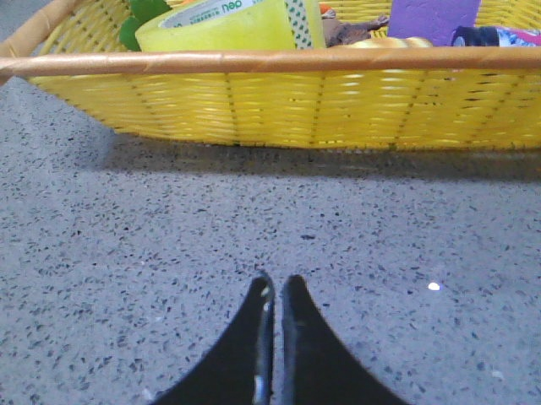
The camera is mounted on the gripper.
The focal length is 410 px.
The yellow basket located at (321, 110) lies at a distance from the tape located at (232, 23) of about 2.6 inches.
The distance between the lens and the tape located at (232, 23) is 8.5 inches.
The spot at pixel (468, 190) and the spot at pixel (185, 171) sit about 6.1 inches from each other.
The camera sees the yellow basket located at (321, 110) at a depth of 8.5 inches.
